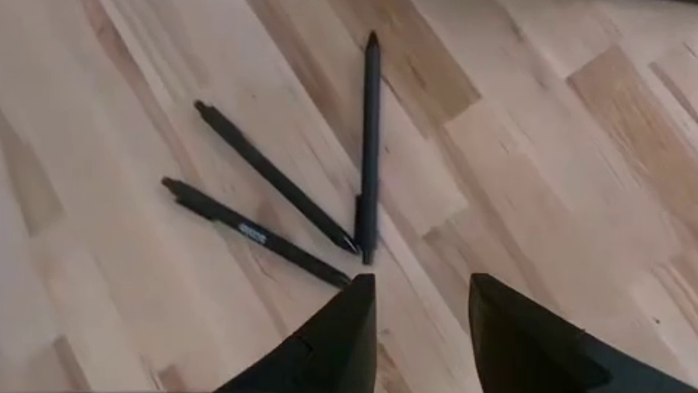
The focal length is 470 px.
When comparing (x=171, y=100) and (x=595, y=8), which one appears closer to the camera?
(x=595, y=8)

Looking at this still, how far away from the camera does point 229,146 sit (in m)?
0.312

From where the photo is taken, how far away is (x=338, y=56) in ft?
1.000

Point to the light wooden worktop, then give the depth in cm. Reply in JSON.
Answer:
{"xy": [595, 165], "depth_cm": 26.1}

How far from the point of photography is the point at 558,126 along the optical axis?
268 millimetres

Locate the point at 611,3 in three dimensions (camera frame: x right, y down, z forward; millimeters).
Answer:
(156, -115, 272)

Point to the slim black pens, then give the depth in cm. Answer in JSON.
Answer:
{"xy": [254, 233], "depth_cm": 29.1}

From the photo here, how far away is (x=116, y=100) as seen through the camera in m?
0.336

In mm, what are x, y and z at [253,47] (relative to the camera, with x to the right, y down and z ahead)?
(-62, -98, 319)

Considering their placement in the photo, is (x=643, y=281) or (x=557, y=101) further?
(x=557, y=101)

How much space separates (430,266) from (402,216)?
0.033 metres

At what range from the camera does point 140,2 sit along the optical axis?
343mm

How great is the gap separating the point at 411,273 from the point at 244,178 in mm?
121

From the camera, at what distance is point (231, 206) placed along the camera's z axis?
305 mm

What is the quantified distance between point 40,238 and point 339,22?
0.247m

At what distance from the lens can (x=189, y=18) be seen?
1.093 ft

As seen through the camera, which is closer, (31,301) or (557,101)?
(557,101)

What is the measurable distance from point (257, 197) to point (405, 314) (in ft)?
0.381

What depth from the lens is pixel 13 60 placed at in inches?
14.14
